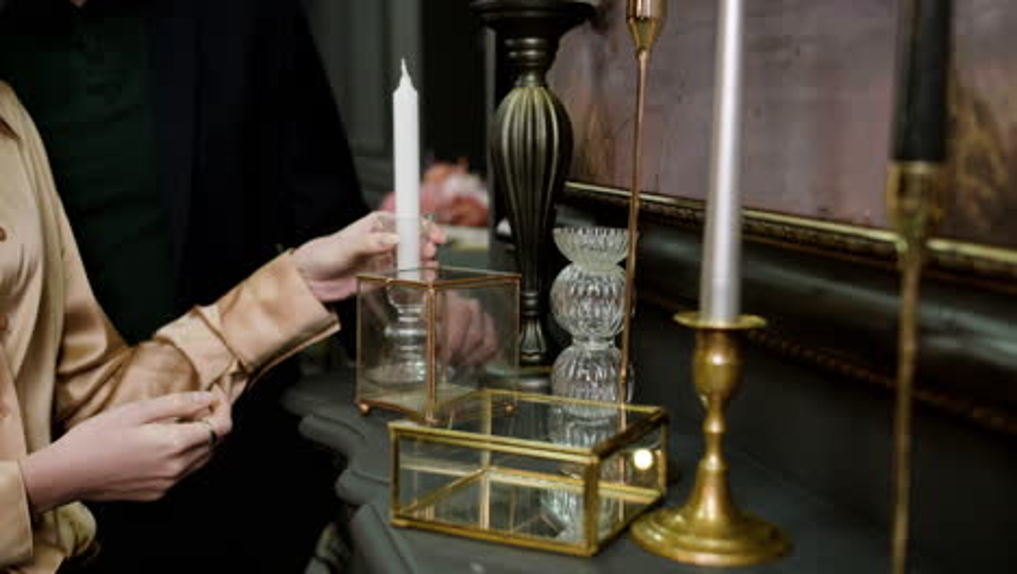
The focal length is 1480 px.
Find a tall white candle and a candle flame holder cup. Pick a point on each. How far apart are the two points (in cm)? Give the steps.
Tall white candle: pixel (407, 170), depth ≈ 114.7 cm
Candle flame holder cup: pixel (711, 488), depth ≈ 89.5 cm
Gap across the image ≈ 29.3 cm
Depth gap = 114.7 - 89.5 = 25.2 cm
Distance = √(gap across the image² + depth gap²) = √(29.3² + 25.2²) = 38.6 cm
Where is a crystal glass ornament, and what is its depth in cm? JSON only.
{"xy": [585, 357], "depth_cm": 109.4}
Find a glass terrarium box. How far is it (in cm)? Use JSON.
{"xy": [529, 470], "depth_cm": 98.7}
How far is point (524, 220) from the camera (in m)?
1.245
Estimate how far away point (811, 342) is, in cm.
100.3
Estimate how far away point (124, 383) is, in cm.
139.3
